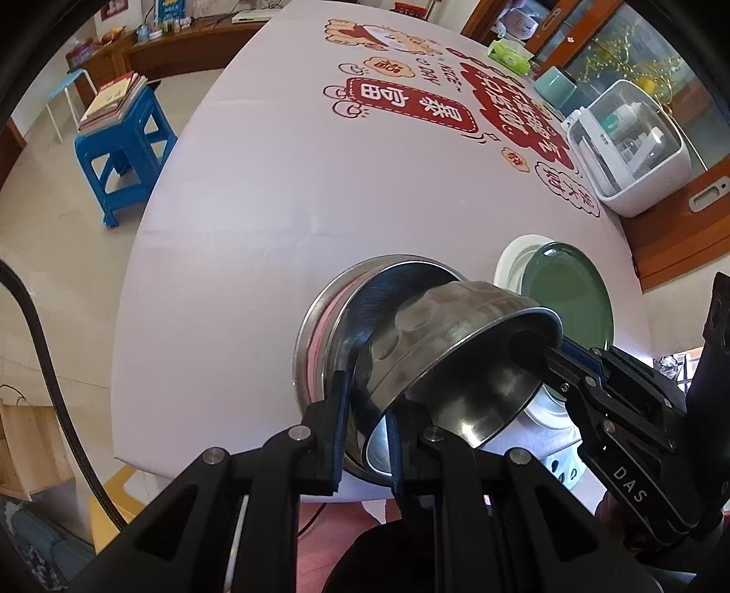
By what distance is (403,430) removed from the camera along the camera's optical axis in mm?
81

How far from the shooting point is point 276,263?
21.8 centimetres

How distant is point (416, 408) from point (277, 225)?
7.67 inches

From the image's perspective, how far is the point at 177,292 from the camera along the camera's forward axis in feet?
0.626

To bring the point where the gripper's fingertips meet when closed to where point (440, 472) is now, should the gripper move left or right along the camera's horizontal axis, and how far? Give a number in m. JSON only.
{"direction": "right", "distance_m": 0.020}

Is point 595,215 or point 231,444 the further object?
point 595,215

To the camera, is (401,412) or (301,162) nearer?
(401,412)

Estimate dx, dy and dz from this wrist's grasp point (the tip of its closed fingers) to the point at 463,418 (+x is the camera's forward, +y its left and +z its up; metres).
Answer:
(0.021, -0.060, -0.030)

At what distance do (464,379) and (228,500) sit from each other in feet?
0.435

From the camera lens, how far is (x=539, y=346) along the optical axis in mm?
119

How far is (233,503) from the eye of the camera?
56 mm

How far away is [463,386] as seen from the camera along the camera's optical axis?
15.0 centimetres

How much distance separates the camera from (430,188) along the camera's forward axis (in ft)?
0.917

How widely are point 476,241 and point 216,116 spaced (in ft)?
1.109

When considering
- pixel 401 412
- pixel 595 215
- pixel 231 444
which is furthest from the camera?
pixel 595 215

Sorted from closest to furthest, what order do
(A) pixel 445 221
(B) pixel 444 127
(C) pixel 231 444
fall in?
1. (C) pixel 231 444
2. (A) pixel 445 221
3. (B) pixel 444 127

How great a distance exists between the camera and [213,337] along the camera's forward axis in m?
0.191

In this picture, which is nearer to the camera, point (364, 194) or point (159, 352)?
point (159, 352)

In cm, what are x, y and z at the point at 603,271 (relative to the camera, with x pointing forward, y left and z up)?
(35.2, -41.9, 6.7)

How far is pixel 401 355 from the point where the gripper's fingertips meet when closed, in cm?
4.5

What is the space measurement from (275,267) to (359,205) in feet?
0.323

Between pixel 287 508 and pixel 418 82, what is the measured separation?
533 millimetres

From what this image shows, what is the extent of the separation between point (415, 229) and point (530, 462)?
0.233m

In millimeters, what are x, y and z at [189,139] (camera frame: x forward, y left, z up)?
(226, 195, 191)

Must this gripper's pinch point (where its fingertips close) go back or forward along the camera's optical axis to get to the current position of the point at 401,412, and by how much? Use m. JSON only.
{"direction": "back", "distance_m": 0.042}

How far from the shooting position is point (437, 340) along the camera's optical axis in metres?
0.088

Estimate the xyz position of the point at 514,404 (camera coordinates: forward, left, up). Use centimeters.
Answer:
(14.1, -8.9, -5.6)
